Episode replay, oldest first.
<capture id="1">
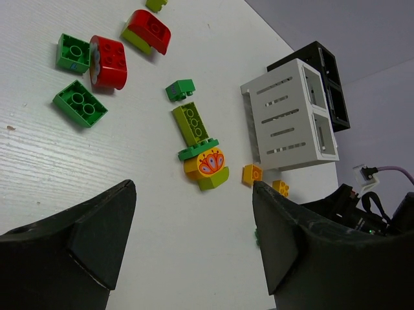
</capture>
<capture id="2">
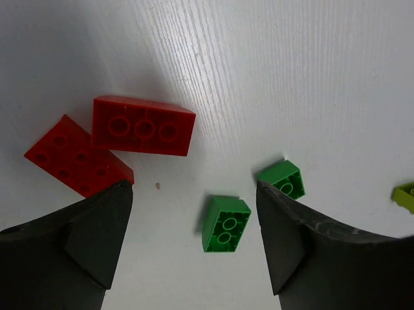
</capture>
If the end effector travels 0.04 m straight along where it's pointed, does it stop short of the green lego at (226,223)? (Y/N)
N

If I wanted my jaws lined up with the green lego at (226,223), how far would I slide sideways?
Right 0.027 m

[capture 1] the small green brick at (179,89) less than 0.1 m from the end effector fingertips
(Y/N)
N

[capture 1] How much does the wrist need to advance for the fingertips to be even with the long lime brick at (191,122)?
0.209 m

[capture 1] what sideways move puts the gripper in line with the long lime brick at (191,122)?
Left 0.012 m

